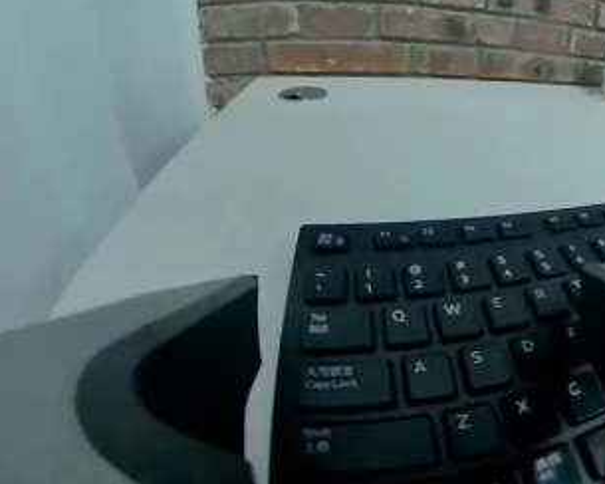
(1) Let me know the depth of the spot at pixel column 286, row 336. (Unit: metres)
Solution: 0.116m
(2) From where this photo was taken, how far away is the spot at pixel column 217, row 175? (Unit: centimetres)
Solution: 24.2cm
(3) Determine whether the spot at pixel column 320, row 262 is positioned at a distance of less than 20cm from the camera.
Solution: yes
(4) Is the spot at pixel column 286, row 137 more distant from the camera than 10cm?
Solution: yes
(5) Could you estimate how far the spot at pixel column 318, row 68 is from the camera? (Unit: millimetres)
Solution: 429mm
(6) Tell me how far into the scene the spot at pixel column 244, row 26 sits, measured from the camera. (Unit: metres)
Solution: 0.402m
